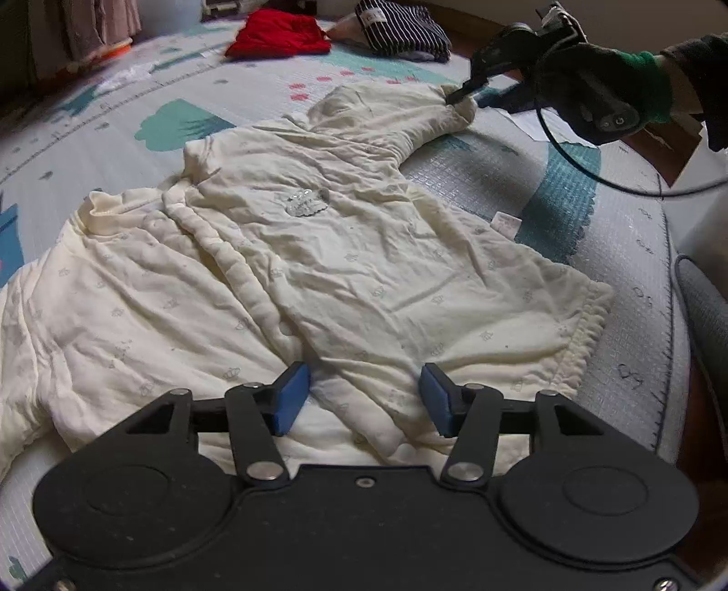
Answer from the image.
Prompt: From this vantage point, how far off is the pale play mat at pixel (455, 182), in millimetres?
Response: approx. 284 millimetres

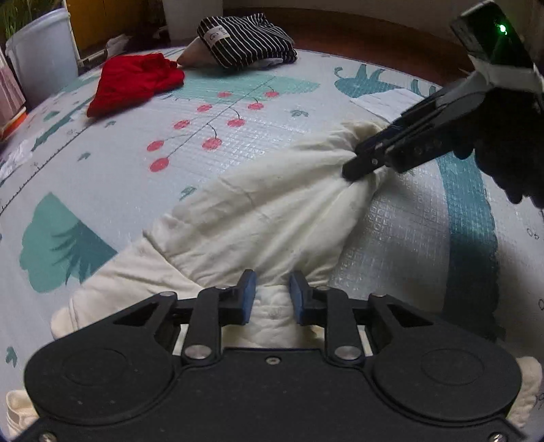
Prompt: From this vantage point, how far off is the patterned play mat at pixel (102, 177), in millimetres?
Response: approx. 272 millimetres

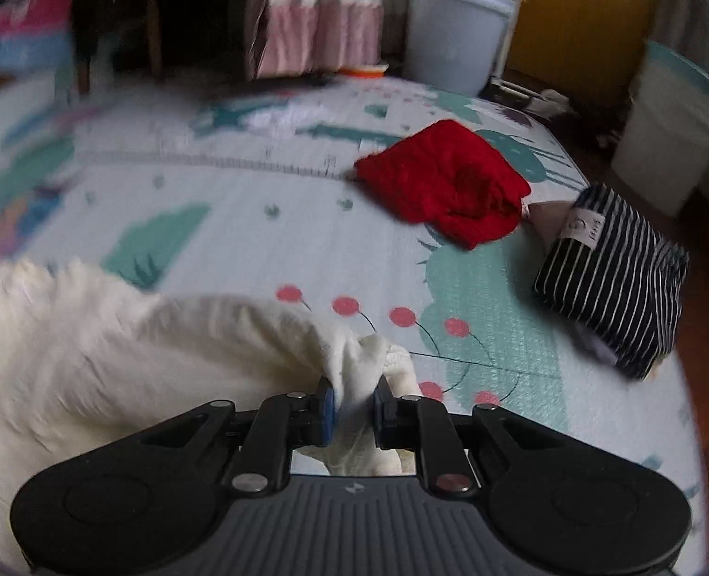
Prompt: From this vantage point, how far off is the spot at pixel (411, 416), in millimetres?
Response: approx. 91 millimetres

